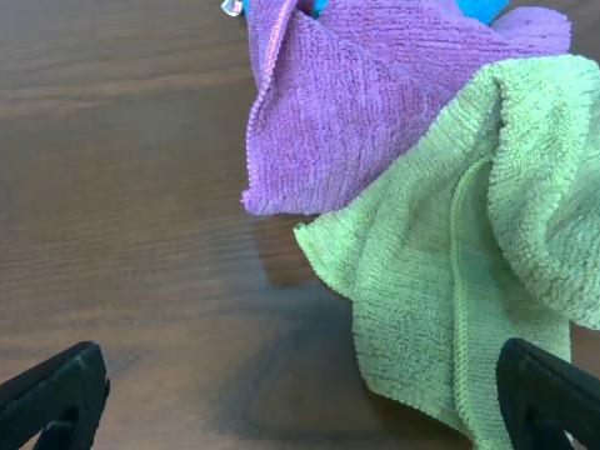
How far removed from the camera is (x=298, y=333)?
193 millimetres

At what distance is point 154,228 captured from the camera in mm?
226

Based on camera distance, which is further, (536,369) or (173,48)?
(173,48)

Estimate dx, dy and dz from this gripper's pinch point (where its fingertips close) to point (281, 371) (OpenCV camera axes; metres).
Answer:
(-0.007, 0.032, 0.089)

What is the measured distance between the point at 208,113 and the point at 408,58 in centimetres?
13.7

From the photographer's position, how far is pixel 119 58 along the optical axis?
30.4 cm

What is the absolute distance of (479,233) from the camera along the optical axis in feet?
0.619

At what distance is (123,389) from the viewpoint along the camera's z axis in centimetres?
18.2

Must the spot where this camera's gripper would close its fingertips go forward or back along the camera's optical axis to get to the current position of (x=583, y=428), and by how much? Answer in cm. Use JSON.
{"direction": "back", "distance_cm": 2.7}

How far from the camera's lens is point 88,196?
0.239m

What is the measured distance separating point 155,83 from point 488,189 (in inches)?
9.13

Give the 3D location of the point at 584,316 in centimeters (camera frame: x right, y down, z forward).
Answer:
(10.3, 3.3, 14.7)

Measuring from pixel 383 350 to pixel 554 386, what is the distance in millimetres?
106

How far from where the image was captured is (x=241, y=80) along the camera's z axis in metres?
0.286

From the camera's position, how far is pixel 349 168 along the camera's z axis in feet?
0.656

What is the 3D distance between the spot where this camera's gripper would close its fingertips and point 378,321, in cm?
9.4

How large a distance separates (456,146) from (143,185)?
0.175m

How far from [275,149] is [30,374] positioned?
0.139m

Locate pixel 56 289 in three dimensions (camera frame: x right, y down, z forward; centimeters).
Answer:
(-12.7, 3.4, 20.9)

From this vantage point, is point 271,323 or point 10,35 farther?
point 10,35

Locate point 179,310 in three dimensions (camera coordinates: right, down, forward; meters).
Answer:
(-0.060, 0.042, 0.201)

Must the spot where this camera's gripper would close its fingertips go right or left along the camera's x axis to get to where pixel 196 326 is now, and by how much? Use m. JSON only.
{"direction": "left", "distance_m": 0.049}

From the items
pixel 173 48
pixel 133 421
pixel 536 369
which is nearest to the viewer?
pixel 536 369

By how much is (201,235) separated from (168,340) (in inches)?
2.29

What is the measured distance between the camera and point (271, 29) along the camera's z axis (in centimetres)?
17.9

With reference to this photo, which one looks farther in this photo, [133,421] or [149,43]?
[149,43]

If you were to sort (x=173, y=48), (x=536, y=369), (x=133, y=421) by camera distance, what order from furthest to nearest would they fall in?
(x=173, y=48) > (x=133, y=421) > (x=536, y=369)
